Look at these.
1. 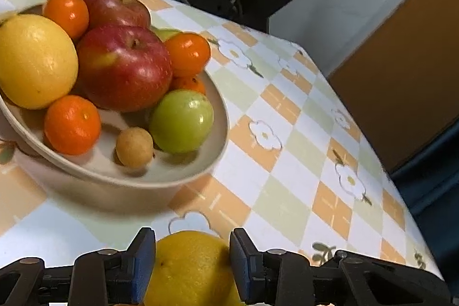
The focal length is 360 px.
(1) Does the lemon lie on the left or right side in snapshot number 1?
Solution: left
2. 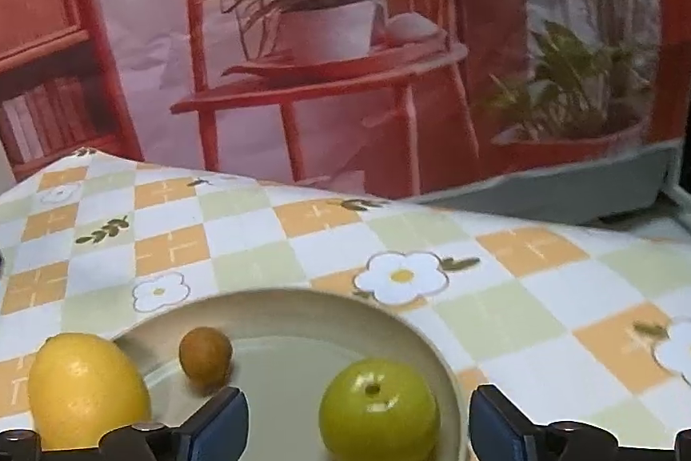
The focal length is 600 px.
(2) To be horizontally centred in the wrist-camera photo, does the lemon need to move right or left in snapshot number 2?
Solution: right
